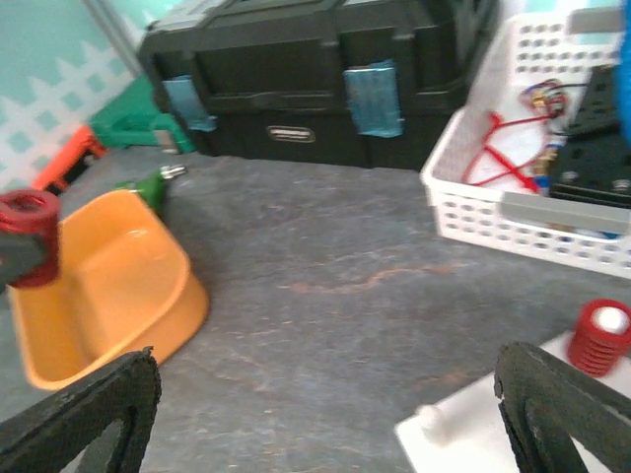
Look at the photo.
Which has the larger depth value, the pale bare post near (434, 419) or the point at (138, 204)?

Looks like the point at (138, 204).

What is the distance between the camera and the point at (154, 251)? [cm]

47.4 cm from the camera.

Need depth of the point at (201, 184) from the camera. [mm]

Around 541 mm.

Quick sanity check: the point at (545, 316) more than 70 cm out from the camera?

No

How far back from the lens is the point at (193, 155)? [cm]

59.8 cm or so.

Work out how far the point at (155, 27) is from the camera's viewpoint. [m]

Depth: 0.464 m.

